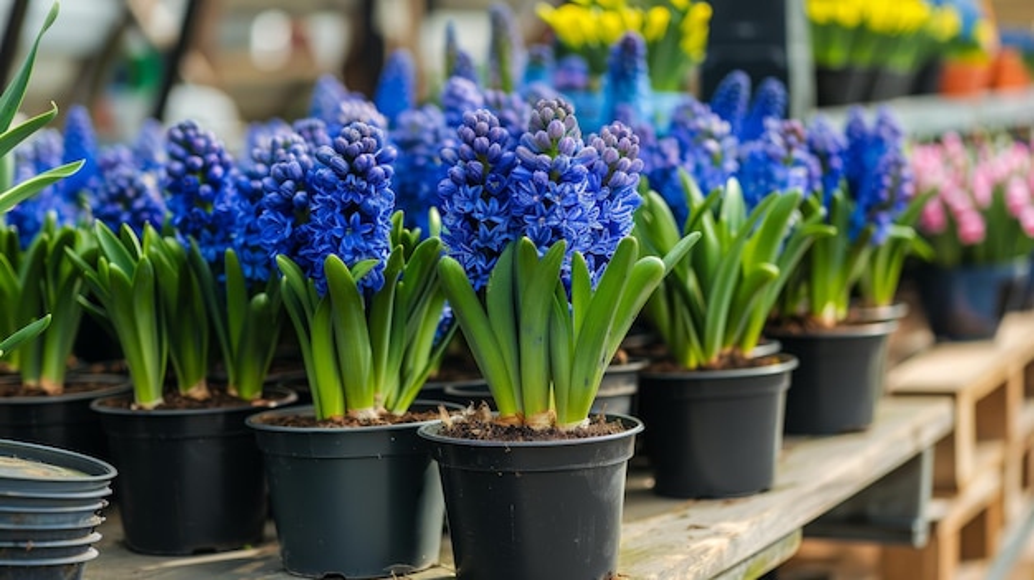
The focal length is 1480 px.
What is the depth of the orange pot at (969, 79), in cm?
497.3
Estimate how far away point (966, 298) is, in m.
3.836
